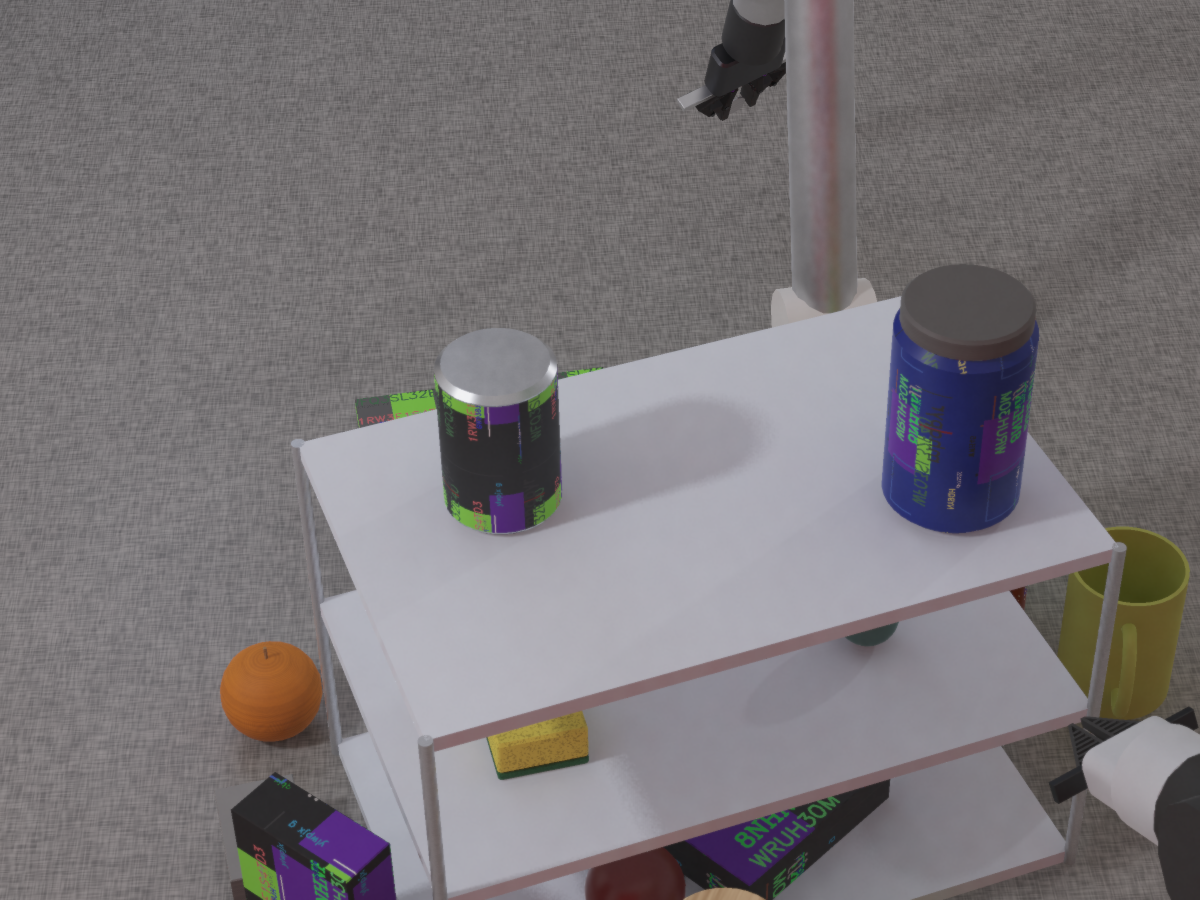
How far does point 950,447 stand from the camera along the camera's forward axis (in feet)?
4.755

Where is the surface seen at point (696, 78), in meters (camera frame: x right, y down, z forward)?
(0.097, -0.374, 2.458)

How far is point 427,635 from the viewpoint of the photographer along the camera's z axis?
4.728 feet

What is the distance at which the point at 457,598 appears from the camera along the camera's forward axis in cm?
146.5

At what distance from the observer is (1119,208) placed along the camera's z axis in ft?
7.447

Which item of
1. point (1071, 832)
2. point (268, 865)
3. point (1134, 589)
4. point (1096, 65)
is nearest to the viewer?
point (268, 865)

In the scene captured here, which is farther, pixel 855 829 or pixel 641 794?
pixel 855 829

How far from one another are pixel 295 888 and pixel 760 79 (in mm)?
965

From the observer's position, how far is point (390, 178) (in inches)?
91.78

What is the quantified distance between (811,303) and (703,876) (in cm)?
52.0

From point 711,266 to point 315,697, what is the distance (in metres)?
0.650

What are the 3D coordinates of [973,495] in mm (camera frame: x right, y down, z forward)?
(225, 27, 1473)

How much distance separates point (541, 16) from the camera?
2.558 metres

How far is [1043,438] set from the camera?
201.9 cm

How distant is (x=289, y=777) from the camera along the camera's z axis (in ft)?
5.541

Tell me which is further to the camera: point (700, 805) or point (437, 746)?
point (700, 805)

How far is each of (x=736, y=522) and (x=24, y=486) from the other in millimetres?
737
